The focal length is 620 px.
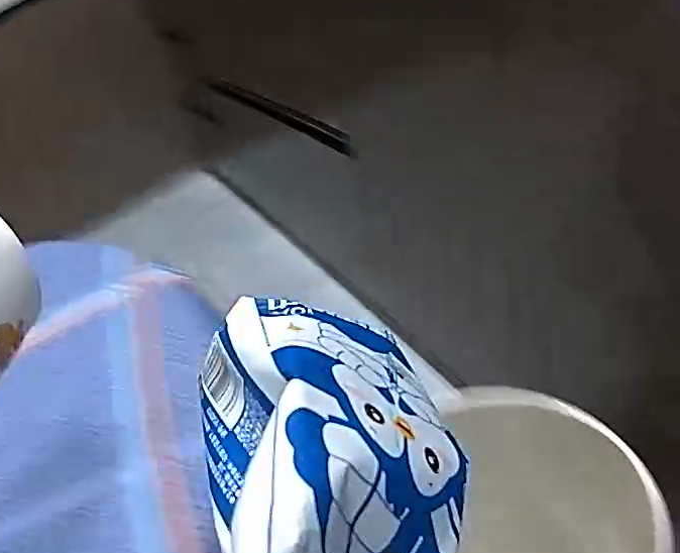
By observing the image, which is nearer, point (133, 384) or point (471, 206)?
point (133, 384)

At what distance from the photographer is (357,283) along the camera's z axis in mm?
1172

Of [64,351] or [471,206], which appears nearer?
[64,351]

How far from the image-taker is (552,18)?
432mm

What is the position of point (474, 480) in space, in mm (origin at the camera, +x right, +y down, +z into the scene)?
(96, 142, 417)

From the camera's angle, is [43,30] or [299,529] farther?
[43,30]

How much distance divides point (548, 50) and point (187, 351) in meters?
0.35

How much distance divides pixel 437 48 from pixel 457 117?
75 millimetres

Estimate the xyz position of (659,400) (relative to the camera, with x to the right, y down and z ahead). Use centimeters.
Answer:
(29.8, 10.2, 52.0)

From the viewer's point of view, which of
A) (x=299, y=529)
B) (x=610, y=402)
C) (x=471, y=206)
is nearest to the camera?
(x=299, y=529)

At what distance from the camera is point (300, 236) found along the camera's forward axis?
137.4cm

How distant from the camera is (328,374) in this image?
160 mm

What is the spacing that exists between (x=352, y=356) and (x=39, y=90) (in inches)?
67.19

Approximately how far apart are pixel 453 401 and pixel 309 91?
0.66 meters

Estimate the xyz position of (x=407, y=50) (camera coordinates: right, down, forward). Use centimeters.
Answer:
(7.1, -24.5, 63.8)

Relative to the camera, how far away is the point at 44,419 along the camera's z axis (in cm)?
31.2

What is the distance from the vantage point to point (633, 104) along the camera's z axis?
0.41 metres

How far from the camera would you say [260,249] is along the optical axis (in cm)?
148.6

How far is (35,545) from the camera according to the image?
24.3 centimetres

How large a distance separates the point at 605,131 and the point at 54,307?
42.3cm

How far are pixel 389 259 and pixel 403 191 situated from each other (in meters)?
0.18

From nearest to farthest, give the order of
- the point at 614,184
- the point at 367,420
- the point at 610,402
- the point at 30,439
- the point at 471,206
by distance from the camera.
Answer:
the point at 367,420 → the point at 30,439 → the point at 614,184 → the point at 610,402 → the point at 471,206

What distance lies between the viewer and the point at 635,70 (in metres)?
0.39
